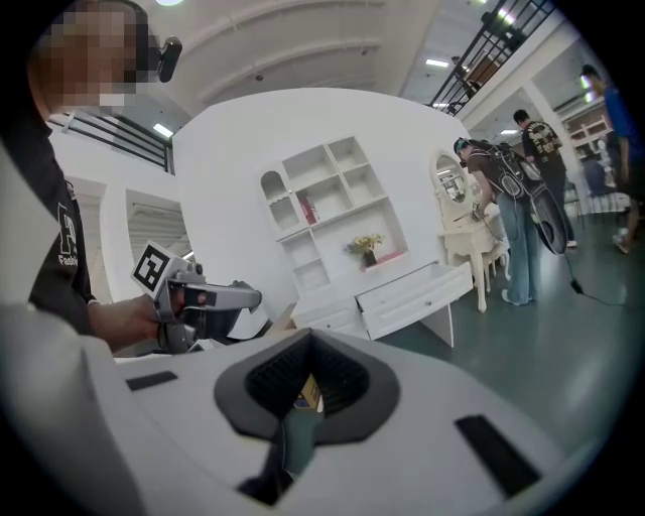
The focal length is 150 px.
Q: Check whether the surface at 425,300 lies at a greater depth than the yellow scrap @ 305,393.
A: no
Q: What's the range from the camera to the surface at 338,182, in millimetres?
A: around 1278 mm
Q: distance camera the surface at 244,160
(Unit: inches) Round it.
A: around 57 in
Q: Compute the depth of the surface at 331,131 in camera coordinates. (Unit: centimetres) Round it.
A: around 135 cm
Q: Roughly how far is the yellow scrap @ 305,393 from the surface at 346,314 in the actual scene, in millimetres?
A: around 682 mm
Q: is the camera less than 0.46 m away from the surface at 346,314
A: no
